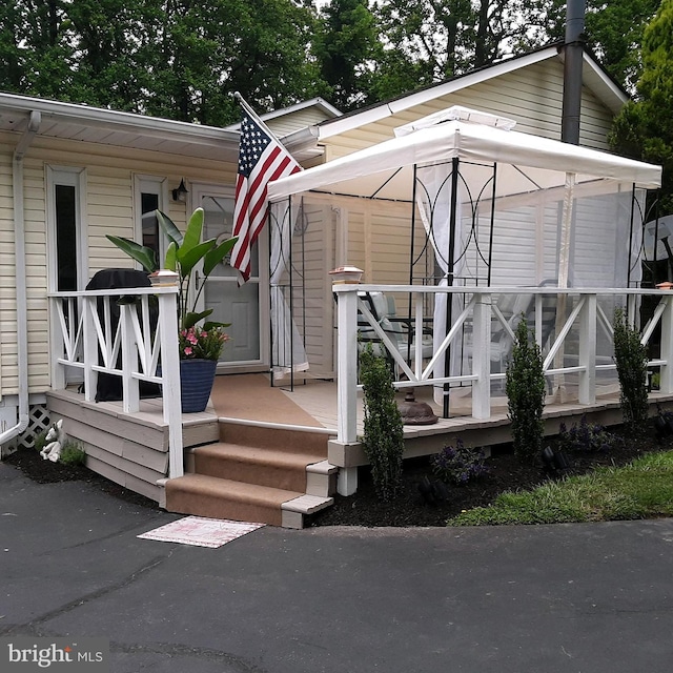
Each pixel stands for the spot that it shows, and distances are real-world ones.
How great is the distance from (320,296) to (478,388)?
8.74 feet

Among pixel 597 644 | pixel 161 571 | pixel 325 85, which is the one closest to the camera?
pixel 597 644

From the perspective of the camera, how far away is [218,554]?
3.85 meters

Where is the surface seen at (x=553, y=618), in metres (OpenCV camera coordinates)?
(0.97, 1.26, 2.99)

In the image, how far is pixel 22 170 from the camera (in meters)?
6.36

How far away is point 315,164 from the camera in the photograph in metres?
7.35

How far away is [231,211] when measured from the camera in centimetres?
779

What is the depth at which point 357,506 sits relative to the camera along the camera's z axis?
14.0ft

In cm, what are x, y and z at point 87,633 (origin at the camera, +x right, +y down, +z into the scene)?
(-110, 131, 298)

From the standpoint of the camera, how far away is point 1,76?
63.0 feet

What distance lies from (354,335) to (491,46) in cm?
2101

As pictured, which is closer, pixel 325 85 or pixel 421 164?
pixel 421 164

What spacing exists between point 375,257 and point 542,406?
3479mm

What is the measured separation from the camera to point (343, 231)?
7434mm

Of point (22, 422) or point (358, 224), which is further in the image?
point (358, 224)

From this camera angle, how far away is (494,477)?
466 cm

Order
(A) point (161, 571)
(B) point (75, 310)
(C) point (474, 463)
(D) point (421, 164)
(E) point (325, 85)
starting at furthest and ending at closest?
(E) point (325, 85), (B) point (75, 310), (D) point (421, 164), (C) point (474, 463), (A) point (161, 571)

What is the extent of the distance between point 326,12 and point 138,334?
75.0 ft

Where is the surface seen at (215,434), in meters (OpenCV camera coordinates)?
(-0.92, 0.75, 5.12)

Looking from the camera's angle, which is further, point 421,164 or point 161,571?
point 421,164

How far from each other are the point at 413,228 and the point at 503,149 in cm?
123

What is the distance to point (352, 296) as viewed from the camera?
13.9 ft

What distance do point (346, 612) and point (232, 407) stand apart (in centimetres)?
275
